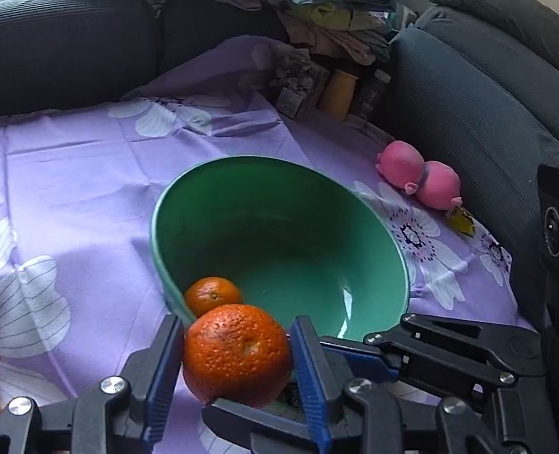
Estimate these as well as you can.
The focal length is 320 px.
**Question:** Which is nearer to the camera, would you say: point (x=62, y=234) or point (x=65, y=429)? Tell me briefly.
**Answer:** Measured from the camera, the closer of point (x=62, y=234) and point (x=65, y=429) is point (x=65, y=429).

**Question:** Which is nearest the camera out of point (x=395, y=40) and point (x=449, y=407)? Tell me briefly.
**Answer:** Point (x=395, y=40) and point (x=449, y=407) differ in depth, and the closer of them is point (x=449, y=407).

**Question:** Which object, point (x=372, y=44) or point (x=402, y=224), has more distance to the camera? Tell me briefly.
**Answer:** Of point (x=372, y=44) and point (x=402, y=224), the one sitting further away is point (x=372, y=44).

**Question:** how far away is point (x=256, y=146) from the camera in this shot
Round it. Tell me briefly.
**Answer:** Point (x=256, y=146) has a depth from the camera of 0.46 m.

